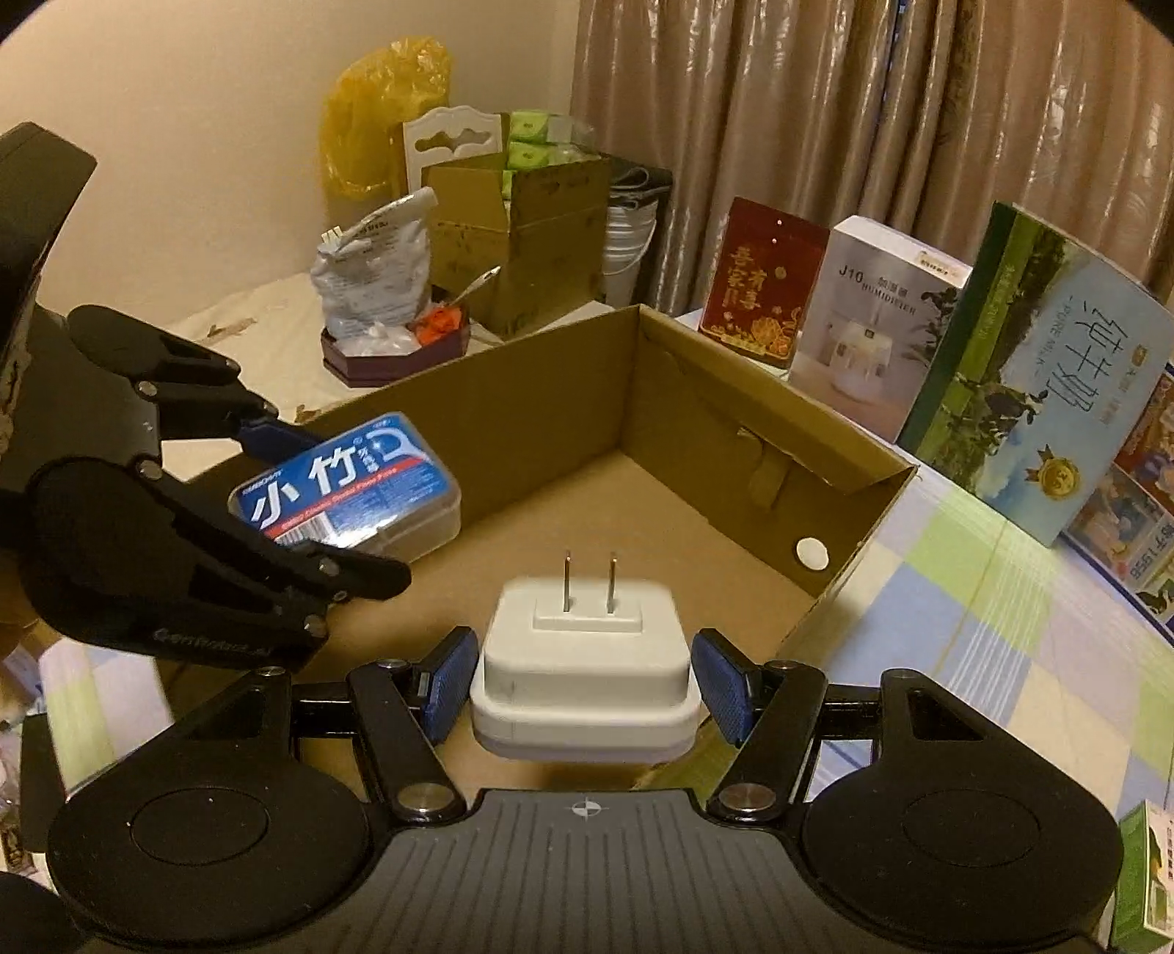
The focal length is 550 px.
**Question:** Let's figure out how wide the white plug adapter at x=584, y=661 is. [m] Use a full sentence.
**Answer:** Width-wise, the white plug adapter at x=584, y=661 comes in at 0.048 metres.

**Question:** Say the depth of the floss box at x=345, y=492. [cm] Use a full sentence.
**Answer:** From the lens, the floss box at x=345, y=492 is about 18.9 centimetres away.

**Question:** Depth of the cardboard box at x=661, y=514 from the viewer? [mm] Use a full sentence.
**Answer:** The distance between the lens and the cardboard box at x=661, y=514 is 394 millimetres.

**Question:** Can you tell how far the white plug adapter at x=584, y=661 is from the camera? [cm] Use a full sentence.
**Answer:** The white plug adapter at x=584, y=661 is at a depth of 11.7 centimetres.

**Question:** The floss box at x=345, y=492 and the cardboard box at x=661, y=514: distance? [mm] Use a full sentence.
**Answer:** The 3D distance between the floss box at x=345, y=492 and the cardboard box at x=661, y=514 comes to 250 millimetres.

